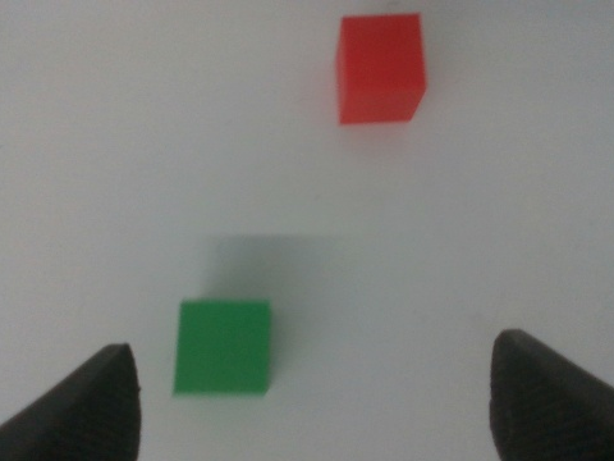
Suppose the red cube at (380,55) is to be moved into the green cube at (223,346)'s column of the photo. Is the needed shift toward the left? Return JSON.
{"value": "yes"}
If this photo were mirrored horizontally, on which side of the red cube at (380,55) would the gripper appear, right or left? Return JSON.
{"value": "right"}
